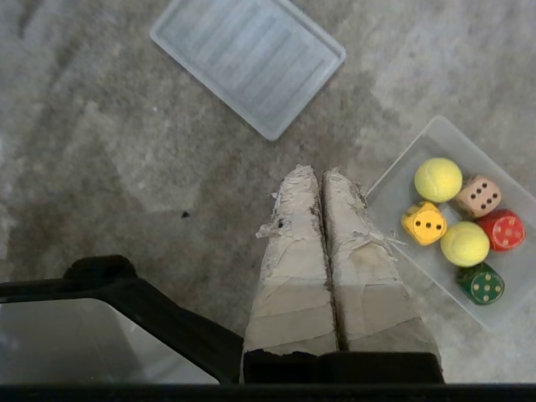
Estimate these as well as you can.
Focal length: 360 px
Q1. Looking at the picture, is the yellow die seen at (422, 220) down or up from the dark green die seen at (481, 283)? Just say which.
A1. up

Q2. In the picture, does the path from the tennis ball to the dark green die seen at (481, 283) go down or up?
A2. down

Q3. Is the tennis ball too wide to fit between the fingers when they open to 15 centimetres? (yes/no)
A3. No.

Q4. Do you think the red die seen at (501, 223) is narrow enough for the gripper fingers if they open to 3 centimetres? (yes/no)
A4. No.

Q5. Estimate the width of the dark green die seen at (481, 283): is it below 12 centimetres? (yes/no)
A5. Yes.

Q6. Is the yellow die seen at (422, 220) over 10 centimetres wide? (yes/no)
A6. No.

